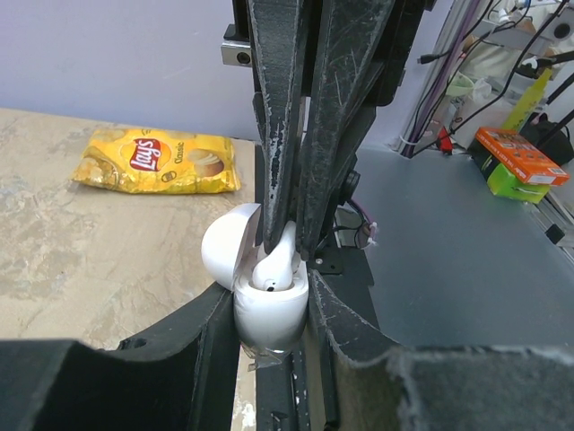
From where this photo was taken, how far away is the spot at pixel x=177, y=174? 21.7 inches.
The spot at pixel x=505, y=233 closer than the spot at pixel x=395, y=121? Yes.
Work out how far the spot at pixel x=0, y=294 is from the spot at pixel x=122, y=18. 18.6 inches.
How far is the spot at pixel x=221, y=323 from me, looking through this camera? 3.6 inches.
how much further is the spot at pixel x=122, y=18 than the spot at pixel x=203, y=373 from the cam 20.2 inches.
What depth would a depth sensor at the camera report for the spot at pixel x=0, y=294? 14.6 inches.
